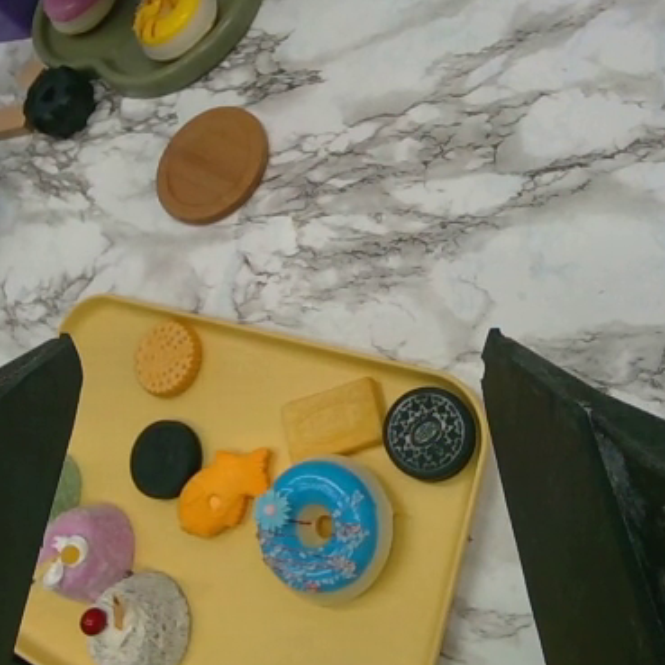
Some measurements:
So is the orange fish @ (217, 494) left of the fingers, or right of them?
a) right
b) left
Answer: b
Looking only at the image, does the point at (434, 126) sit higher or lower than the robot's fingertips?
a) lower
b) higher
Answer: b
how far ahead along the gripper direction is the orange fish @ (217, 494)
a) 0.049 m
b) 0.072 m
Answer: b
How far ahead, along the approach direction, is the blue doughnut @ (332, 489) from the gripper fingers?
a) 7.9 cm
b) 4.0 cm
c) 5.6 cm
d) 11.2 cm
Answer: c
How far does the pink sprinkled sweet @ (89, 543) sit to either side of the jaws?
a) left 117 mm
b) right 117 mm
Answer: a
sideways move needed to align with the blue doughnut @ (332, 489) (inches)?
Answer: right 0.7 in
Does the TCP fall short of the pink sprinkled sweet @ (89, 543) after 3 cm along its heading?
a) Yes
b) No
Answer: a
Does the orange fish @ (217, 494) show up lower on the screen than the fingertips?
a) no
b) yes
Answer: b
